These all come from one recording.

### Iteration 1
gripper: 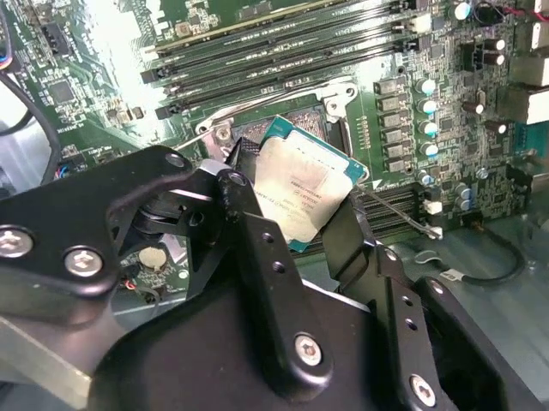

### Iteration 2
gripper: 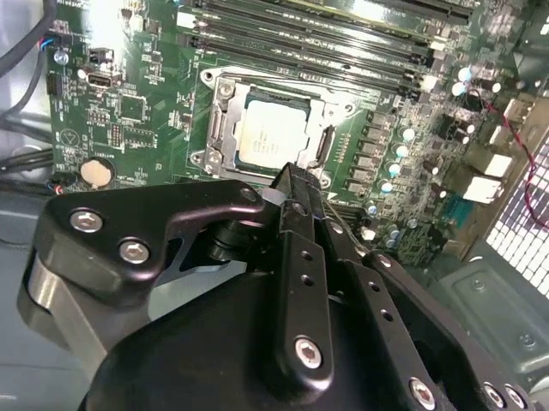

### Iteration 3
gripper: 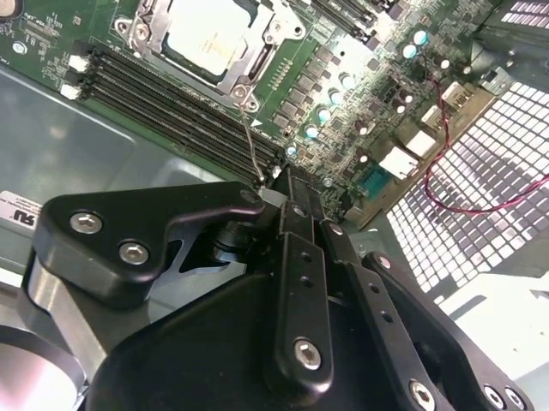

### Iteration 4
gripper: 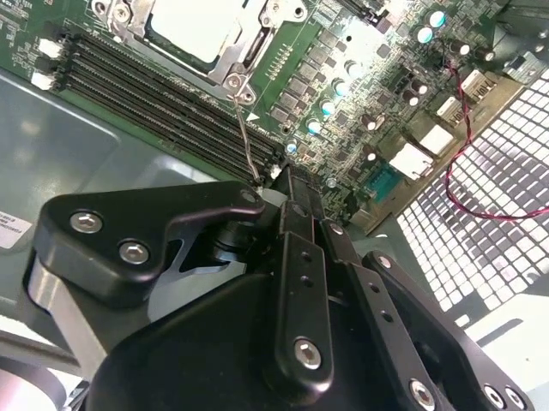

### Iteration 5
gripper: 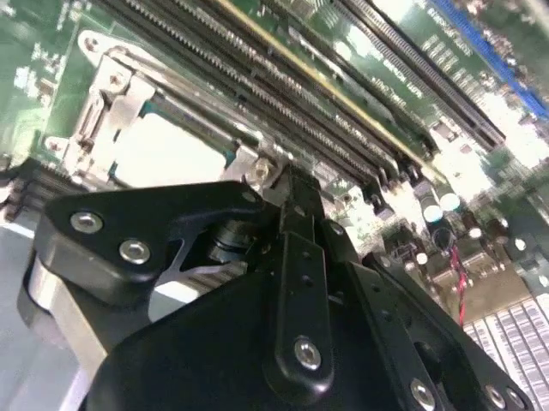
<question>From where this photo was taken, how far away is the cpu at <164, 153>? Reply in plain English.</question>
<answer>Approximately 5.8 inches.</answer>
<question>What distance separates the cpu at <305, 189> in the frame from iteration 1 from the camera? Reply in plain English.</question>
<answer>The depth is 5.8 inches.</answer>
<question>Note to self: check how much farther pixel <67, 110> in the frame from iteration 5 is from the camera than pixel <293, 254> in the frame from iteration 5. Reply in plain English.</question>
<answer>Depth difference is 2.1 inches.</answer>
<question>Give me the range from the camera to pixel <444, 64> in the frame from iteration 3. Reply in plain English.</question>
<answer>I'd say 8.4 inches.</answer>
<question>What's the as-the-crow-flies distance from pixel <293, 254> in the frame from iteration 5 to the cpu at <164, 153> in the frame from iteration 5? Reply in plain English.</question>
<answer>Just about 3.4 inches.</answer>
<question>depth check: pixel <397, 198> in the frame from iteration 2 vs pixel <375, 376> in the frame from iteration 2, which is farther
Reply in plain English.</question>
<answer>Pixel <397, 198> in the frame from iteration 2 is more distant.</answer>
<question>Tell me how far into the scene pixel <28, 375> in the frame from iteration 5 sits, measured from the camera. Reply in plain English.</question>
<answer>The depth is 6.1 inches.</answer>
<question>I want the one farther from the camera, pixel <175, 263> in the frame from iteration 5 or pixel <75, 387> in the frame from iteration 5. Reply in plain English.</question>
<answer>Pixel <75, 387> in the frame from iteration 5 sits farther back.</answer>
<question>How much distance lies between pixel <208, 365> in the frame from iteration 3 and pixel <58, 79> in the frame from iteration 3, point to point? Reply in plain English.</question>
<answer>Estimated: 9.6 inches.</answer>
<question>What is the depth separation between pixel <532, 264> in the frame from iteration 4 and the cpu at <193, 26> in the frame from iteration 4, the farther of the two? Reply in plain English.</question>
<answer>The cpu at <193, 26> in the frame from iteration 4 is farther by 2.0 inches.</answer>
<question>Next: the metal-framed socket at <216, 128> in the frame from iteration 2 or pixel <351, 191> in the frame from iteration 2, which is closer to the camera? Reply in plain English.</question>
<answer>The metal-framed socket at <216, 128> in the frame from iteration 2, it seems.</answer>
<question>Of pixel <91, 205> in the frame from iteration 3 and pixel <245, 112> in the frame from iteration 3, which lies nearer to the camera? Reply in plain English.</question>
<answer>Pixel <91, 205> in the frame from iteration 3 is the nearer one.</answer>
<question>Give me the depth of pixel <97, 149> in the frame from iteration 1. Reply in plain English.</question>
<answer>8.7 inches from the camera.</answer>
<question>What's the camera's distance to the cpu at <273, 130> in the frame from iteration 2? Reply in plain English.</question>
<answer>It's about 8.9 inches away.</answer>
